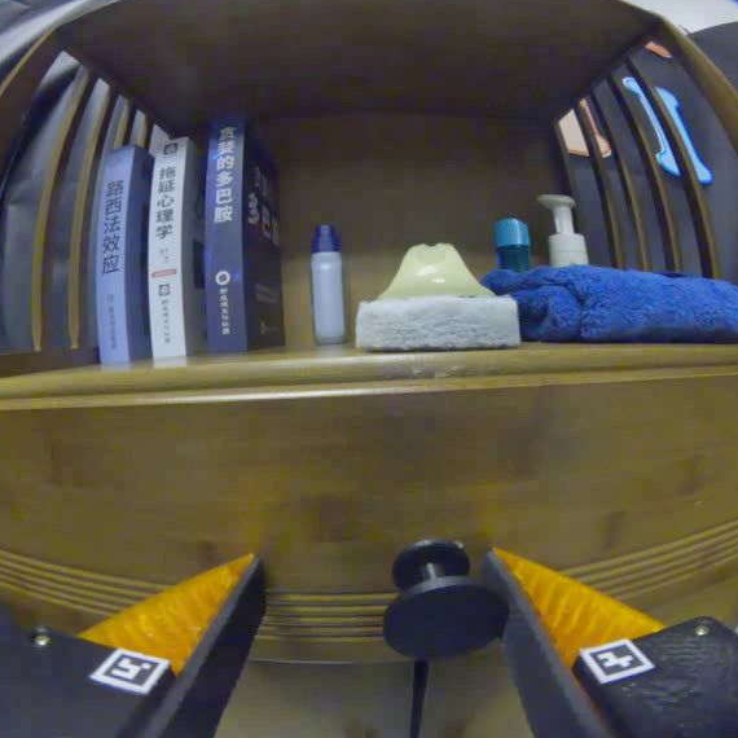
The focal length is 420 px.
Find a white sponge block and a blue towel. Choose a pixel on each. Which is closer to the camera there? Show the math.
White sponge block: pixel (411, 324), depth ≈ 16.8 cm
Blue towel: pixel (584, 304), depth ≈ 20.8 cm
Depths: 16.8 < 20.8
Closer to the camera: white sponge block
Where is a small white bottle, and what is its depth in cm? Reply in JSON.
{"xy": [325, 242], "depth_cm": 39.7}
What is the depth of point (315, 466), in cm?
14.6
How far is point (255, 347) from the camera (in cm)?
36.3
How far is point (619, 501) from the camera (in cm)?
15.3
